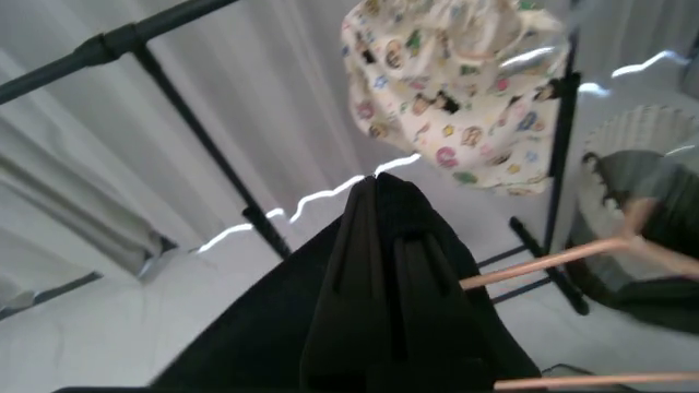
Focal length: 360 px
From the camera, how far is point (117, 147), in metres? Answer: 1.310 metres.
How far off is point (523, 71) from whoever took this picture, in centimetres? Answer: 55.1 centimetres.
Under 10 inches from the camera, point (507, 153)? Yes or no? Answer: No.
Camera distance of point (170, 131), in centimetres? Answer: 134.4 centimetres.
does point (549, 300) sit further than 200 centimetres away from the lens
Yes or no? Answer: No.
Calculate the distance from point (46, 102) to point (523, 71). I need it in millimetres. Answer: 1374 millimetres.
